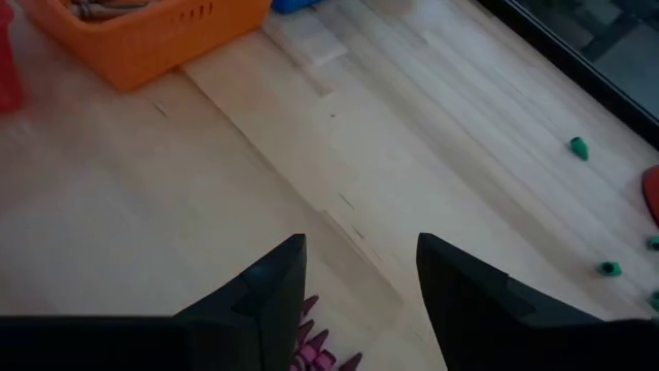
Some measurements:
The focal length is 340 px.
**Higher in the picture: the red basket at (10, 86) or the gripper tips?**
The red basket at (10, 86)

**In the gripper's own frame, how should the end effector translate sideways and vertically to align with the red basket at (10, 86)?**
Left by 0.167 metres, up by 0.045 metres

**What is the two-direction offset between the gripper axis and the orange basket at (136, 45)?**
Left by 0.113 metres, up by 0.064 metres

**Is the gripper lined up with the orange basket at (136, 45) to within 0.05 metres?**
No

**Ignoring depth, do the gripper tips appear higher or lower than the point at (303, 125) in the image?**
Lower

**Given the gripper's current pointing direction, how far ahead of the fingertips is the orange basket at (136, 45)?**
0.091 metres

